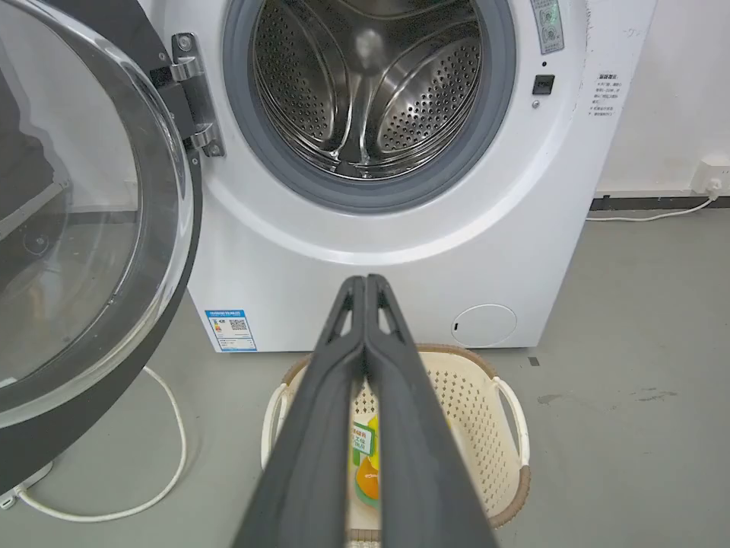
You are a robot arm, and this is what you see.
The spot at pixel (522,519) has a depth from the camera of 0.495 meters.
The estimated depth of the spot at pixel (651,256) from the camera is 0.918 meters.
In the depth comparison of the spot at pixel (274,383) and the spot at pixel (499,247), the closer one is the spot at pixel (499,247).
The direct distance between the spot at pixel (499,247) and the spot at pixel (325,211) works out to 0.258 meters.
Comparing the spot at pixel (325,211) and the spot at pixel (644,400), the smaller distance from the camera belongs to the spot at pixel (325,211).
